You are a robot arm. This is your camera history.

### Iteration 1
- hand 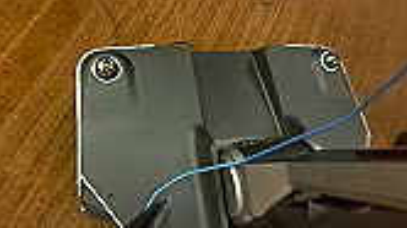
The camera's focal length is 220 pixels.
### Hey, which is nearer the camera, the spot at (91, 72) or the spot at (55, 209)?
the spot at (91, 72)

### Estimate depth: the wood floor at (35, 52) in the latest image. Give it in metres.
about 0.67 m

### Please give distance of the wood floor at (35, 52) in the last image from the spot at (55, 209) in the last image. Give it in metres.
about 0.47 m


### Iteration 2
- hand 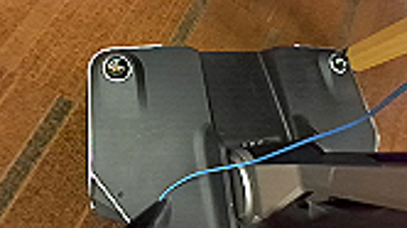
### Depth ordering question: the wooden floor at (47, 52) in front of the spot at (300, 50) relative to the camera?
nope

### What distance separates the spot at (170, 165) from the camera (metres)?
about 0.40 m


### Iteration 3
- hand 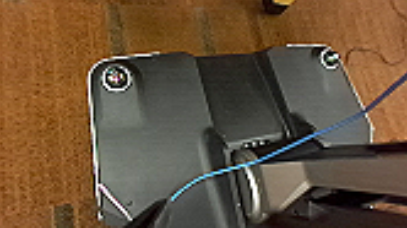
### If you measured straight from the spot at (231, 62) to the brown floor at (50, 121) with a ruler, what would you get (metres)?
about 0.55 m


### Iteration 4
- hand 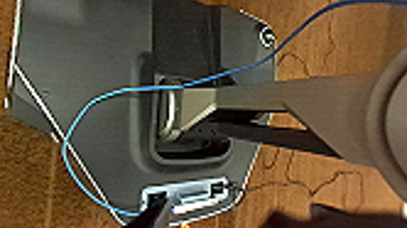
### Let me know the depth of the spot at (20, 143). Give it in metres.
about 0.60 m

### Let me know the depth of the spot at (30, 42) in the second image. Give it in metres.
about 0.68 m

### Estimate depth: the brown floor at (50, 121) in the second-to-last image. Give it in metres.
about 0.66 m


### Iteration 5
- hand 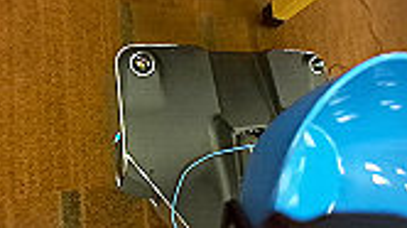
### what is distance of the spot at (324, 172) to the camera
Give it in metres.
about 0.18 m

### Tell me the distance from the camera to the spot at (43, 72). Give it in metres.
about 0.68 m

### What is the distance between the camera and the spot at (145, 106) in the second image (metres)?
about 0.43 m

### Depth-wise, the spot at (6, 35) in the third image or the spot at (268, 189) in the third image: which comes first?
the spot at (268, 189) in the third image

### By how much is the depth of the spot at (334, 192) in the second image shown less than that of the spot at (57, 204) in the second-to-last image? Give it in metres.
0.43 m

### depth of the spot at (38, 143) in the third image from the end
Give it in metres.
about 0.64 m

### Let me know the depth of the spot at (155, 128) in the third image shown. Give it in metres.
about 0.43 m

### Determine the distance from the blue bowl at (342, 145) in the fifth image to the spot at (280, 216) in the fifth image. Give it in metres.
about 0.11 m

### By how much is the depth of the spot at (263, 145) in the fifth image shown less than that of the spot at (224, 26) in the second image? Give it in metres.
0.68 m

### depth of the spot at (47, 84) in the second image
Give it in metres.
about 0.65 m

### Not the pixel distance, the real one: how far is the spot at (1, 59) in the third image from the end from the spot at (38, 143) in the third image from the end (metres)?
about 0.27 m

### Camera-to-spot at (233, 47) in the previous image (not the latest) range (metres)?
about 0.62 m

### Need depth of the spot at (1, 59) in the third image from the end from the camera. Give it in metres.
about 0.65 m

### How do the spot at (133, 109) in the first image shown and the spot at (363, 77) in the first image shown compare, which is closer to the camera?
the spot at (133, 109) in the first image shown

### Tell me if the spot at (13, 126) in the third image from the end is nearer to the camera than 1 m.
yep

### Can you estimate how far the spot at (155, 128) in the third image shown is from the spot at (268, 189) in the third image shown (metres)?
about 0.23 m

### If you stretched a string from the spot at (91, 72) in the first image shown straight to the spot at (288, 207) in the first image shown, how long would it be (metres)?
about 0.39 m

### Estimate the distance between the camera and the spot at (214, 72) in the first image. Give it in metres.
about 0.53 m

